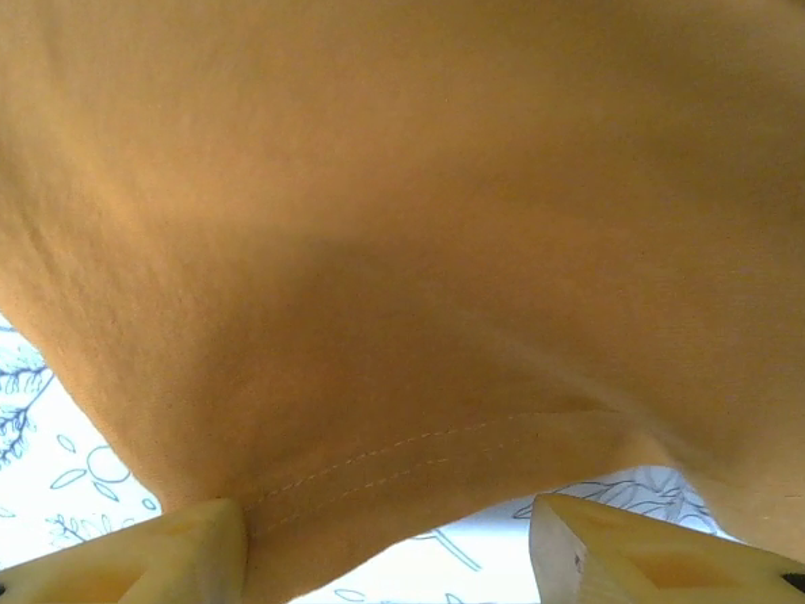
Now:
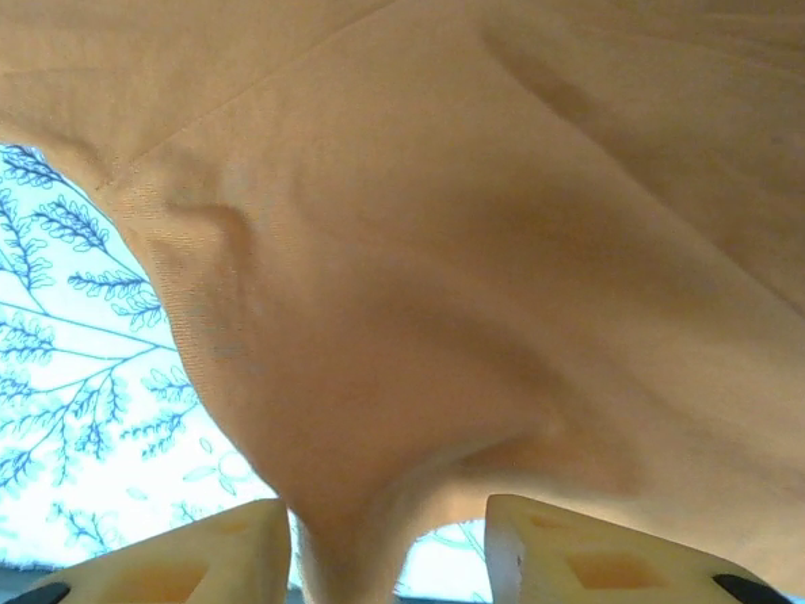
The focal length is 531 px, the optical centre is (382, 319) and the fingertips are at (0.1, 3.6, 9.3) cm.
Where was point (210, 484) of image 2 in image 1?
[84, 489]
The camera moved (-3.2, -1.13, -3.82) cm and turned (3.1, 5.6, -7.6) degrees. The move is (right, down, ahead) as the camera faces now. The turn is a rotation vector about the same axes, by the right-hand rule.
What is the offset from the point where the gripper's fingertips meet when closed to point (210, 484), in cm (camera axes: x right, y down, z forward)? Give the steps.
Match in image 1: (84, 489)
Lens distortion: small
Without the rotation = (84, 489) rotated by (-3.1, -5.6, 7.6) degrees = (-19, 485)
Parallax in x = -19 - 210 = -229 px
Pixels from centre = -19 - 382 = -401 px
Depth = (focal length * move right - pixels from centre * move ahead) / parallax = (531 * (-3.2) - (-401) * (-3.82)) / (-229) = (-1699.2 - 1531.82) / (-229) = -3231.02 / (-229) = 14.1 cm
Right of the camera = (x - centre x) * depth / focal length = (210 - 382) * 14.1 / 531 = -4.6 cm
Down from the camera = (y - centre y) * depth / focal length = (484 - 319) * 14.1 / 531 = 4.4 cm
Offset = (right, down, depth) - fingertips = (-4.6, 4.4, 14.1) - (0.1, 3.6, 9.3) = (-4.7, 0.8, 4.8) cm
Is that point where the fingertips would close? no
